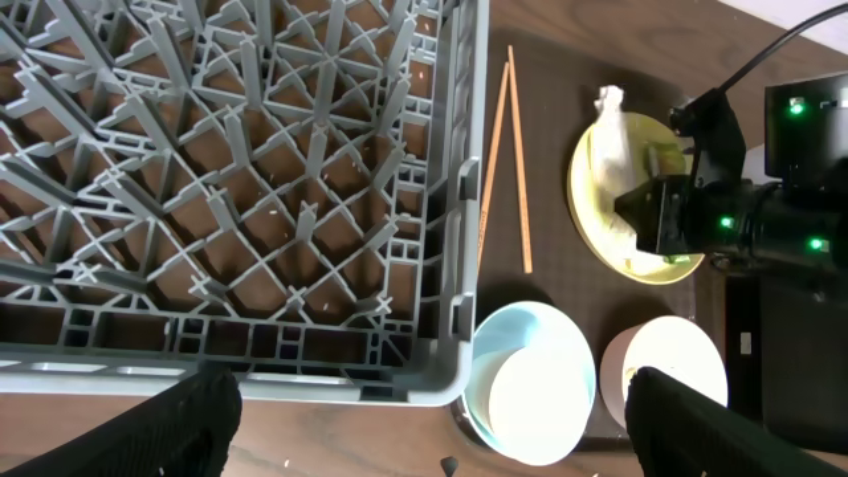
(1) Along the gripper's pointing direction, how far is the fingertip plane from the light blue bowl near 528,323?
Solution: 23.1 centimeters.
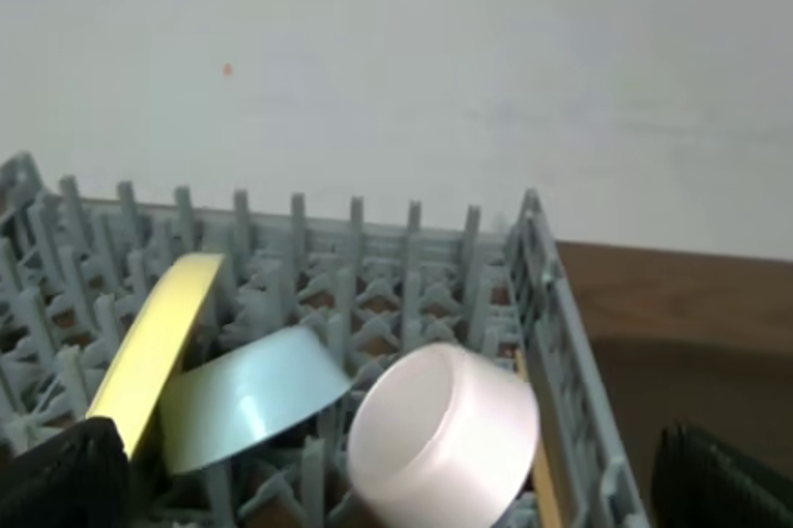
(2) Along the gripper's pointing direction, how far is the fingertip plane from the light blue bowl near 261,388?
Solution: 18.0 centimeters.
